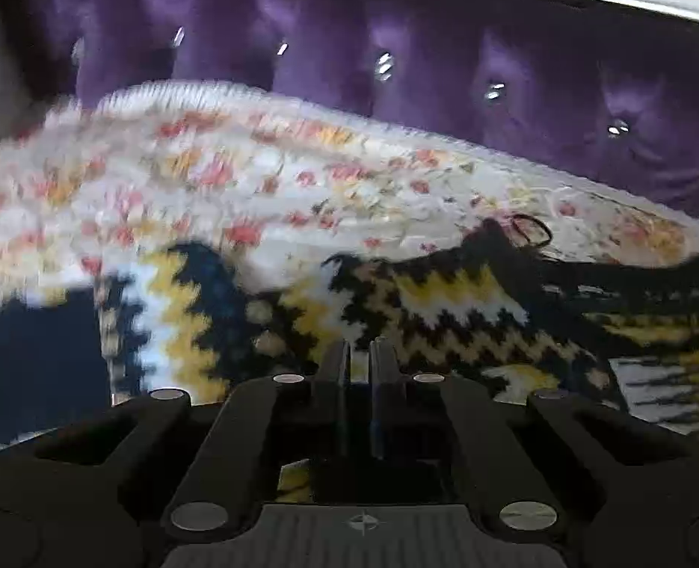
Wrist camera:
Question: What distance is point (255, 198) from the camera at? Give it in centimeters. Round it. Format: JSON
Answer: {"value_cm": 35}

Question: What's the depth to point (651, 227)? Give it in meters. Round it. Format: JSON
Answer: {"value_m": 0.34}

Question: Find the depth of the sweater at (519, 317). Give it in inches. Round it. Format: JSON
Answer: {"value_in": 11}

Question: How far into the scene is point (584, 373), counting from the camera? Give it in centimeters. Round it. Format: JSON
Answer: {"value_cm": 25}

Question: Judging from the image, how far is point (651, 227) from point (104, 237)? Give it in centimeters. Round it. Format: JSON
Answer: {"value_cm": 35}

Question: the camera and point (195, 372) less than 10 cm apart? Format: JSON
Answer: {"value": false}

